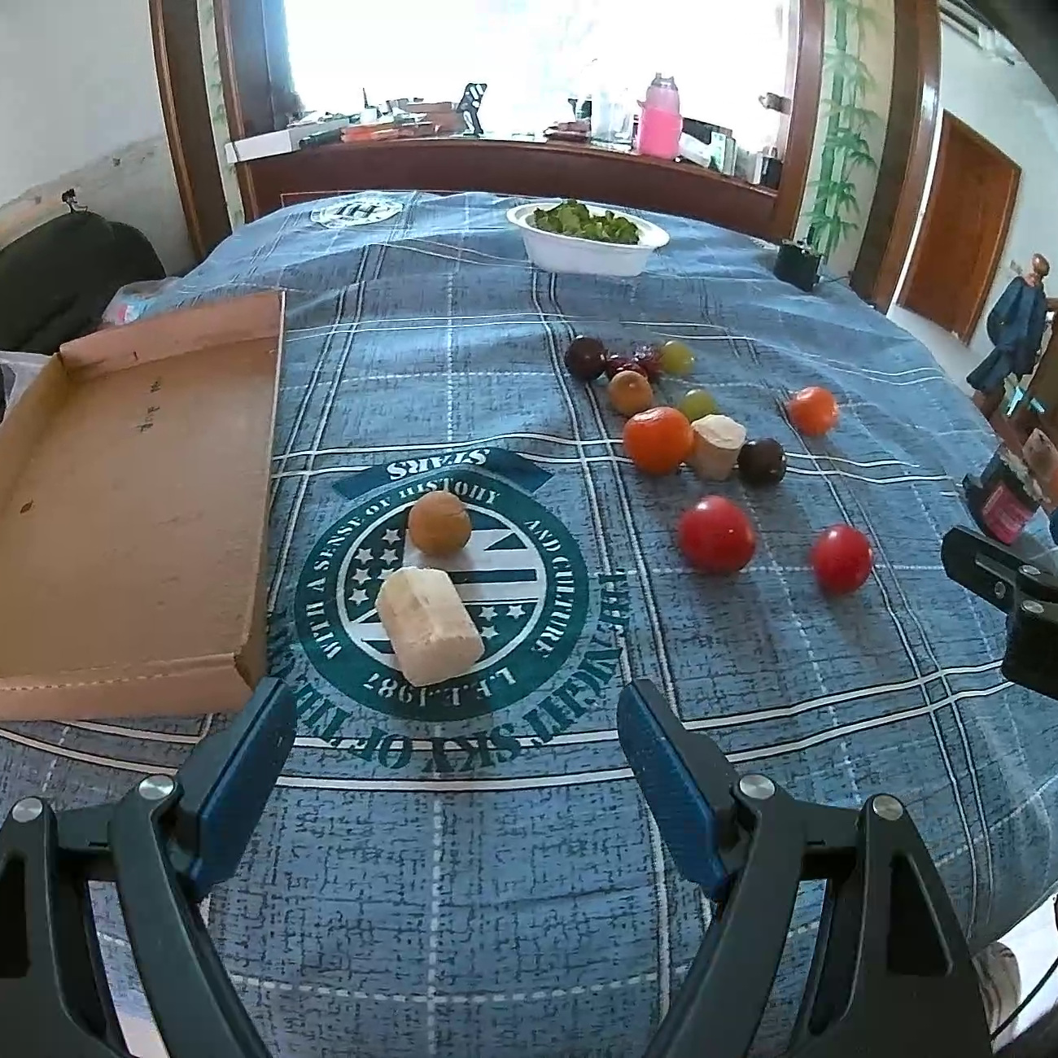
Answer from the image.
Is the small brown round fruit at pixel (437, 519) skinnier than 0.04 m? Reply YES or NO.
YES.

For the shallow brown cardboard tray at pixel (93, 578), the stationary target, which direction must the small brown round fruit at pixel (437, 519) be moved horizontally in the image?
Left.

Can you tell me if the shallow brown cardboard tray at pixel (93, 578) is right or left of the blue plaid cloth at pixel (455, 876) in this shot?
Left.

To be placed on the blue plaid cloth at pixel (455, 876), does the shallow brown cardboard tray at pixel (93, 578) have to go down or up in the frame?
Down.

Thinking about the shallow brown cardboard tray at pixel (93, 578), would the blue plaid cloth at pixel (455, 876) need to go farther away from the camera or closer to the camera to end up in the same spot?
Farther.

